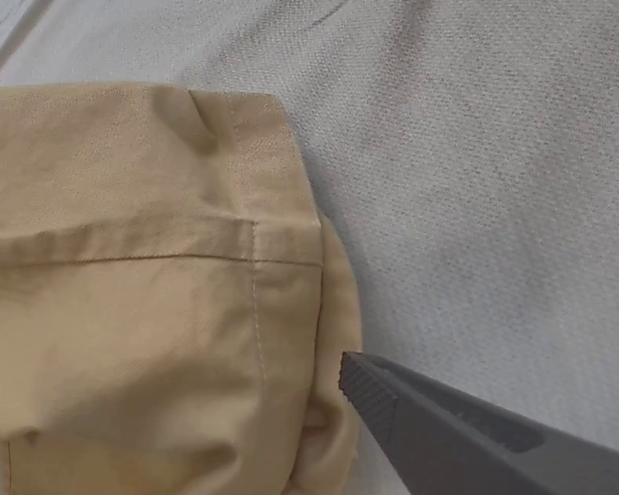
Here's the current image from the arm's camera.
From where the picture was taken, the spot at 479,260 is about 13.1 centimeters away.
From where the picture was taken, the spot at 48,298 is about 10.8 centimeters away.
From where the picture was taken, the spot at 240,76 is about 19.4 centimeters away.
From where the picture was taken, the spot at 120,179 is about 11.0 centimeters away.
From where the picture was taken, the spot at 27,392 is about 9.9 centimeters away.
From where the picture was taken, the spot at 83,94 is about 11.7 centimeters away.
